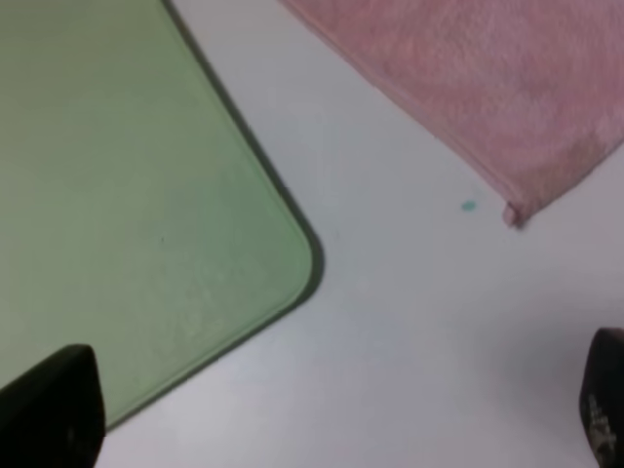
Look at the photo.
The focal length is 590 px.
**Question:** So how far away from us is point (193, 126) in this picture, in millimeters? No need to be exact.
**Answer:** 416 mm

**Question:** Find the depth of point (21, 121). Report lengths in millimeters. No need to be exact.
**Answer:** 437 mm

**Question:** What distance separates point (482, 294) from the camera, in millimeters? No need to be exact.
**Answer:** 367 mm

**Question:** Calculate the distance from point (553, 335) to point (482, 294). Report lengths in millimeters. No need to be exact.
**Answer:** 47 mm

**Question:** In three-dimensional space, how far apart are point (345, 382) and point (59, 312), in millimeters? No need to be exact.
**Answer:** 201 mm

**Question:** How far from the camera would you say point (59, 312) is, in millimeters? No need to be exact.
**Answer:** 409 mm

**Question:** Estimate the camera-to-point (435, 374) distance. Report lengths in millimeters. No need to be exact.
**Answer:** 364 mm

